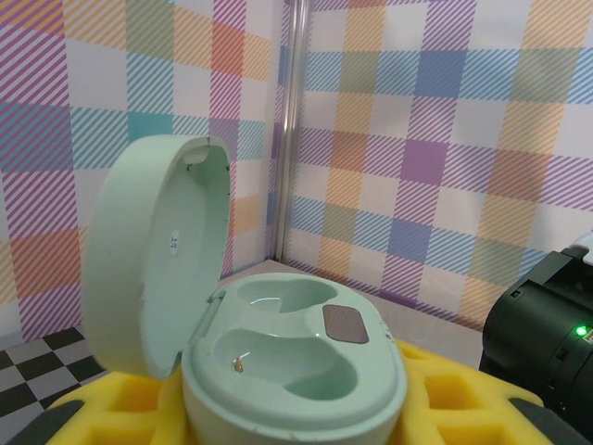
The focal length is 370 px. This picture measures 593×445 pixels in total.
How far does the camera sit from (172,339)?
73 millimetres

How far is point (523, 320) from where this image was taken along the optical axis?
0.608 feet

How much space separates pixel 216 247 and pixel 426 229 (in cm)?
76.1

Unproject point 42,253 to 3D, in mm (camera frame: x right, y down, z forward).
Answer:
(-355, 43, 514)

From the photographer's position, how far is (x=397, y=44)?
0.761 metres

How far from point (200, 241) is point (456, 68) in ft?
2.518

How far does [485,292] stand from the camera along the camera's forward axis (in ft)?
2.444

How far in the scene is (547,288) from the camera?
0.189 metres

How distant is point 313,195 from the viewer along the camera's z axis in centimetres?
93.8

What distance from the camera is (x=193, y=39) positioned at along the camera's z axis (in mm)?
647

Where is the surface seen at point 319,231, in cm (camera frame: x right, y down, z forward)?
(7.3, 2.0, 94.7)

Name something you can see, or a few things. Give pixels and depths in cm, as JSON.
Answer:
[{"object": "mint green charging case", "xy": [292, 371], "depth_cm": 7.1}]

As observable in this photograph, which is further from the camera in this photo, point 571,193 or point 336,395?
point 571,193

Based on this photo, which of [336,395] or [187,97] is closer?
[336,395]

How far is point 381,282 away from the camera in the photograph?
874 millimetres

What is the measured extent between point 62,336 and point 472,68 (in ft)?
2.704

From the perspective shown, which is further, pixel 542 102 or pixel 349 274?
pixel 349 274

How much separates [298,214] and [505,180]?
485mm
